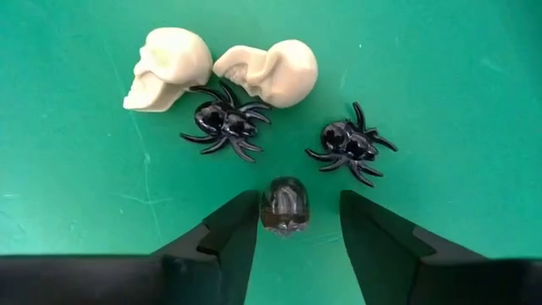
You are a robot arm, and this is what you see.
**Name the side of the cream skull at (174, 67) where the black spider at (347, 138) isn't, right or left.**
left

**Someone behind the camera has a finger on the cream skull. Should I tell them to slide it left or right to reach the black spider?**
right

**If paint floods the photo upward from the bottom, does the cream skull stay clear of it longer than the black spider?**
yes

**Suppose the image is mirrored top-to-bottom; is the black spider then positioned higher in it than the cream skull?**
yes

